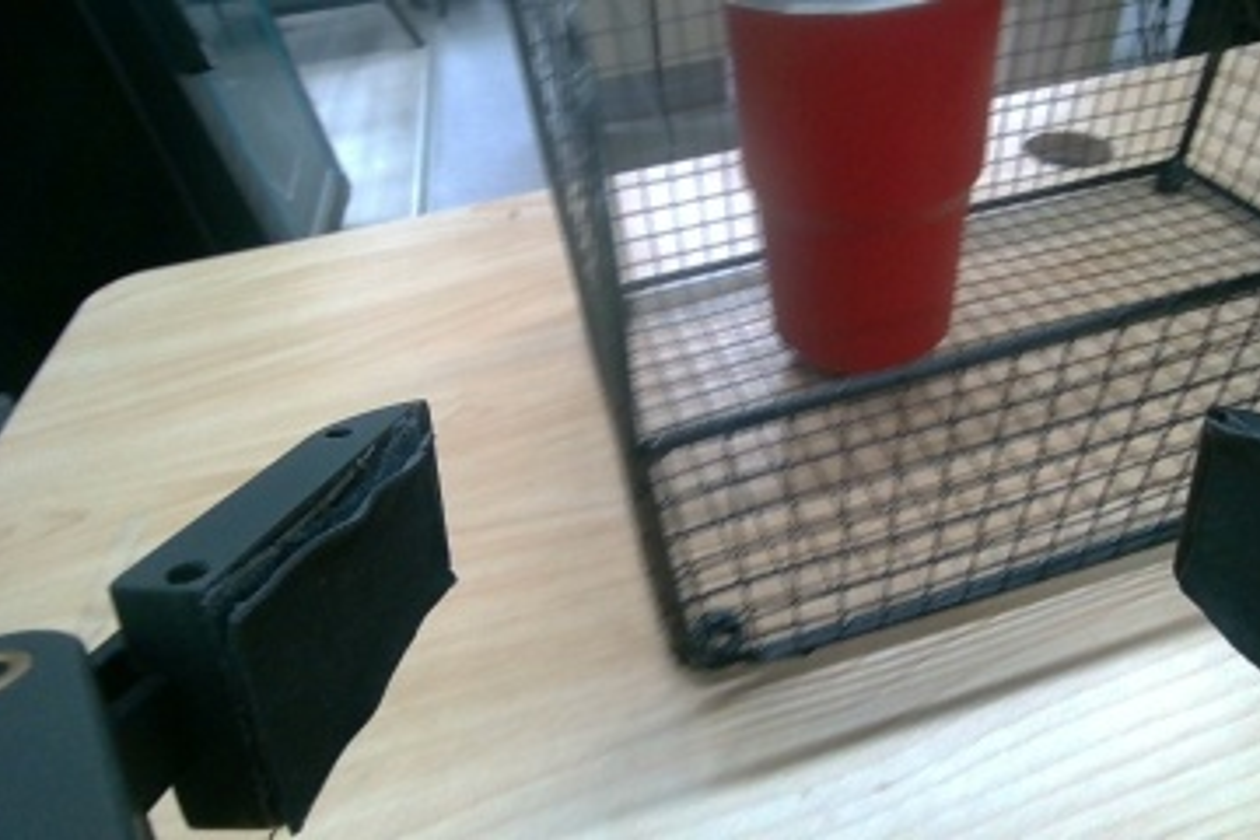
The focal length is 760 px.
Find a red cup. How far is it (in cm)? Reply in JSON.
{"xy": [862, 82], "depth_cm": 20.6}
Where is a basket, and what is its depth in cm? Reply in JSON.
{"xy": [1219, 257], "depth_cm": 34.5}
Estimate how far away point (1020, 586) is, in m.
0.231
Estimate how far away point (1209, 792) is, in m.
0.187
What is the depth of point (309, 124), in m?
1.662
